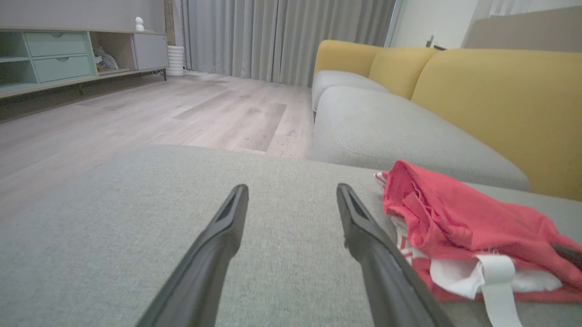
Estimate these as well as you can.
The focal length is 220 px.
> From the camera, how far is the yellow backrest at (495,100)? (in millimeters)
The camera is 796 mm from the yellow backrest at (495,100).
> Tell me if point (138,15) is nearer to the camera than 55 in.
no
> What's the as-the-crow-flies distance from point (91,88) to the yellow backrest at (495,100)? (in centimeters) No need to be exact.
Best guess: 284 cm.
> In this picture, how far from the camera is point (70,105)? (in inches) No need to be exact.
Its depth is about 59 in.
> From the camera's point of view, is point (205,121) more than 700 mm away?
yes
